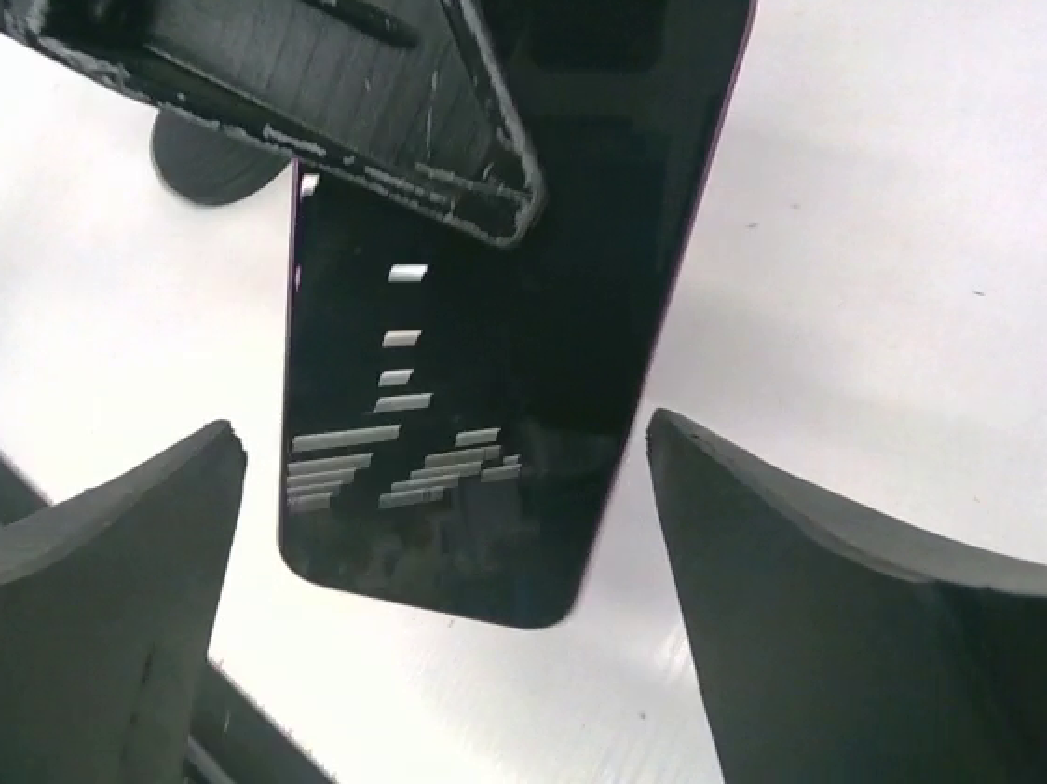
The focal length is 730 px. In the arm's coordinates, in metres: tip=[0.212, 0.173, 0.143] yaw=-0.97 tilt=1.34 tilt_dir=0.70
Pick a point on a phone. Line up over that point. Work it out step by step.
Phone: pixel (464, 375)
Spot straight below the gripper: (446, 432)
Error right in the picture ≈ 0.010 m
Error up in the picture ≈ 0.005 m
Picture right, in the arm's axes = (cos(yaw), sin(yaw)) = (cos(-0.97), sin(-0.97)) = (0.565, -0.825)
Picture up, in the arm's axes = (-sin(yaw), cos(yaw)) = (0.825, 0.565)
Move = error right × picture right + error up × picture up = 0.010 × (0.565, -0.825) + 0.005 × (0.825, 0.565) = (0.010, -0.005) m
Target = tip + move = (0.212, 0.173) + (0.010, -0.005) = (0.222, 0.168) m
Length of the move = √(0.010² + (-0.005)²) = 0.011 m
Lined up already (within 0.02 m)? 0.011 < 0.02, so yes
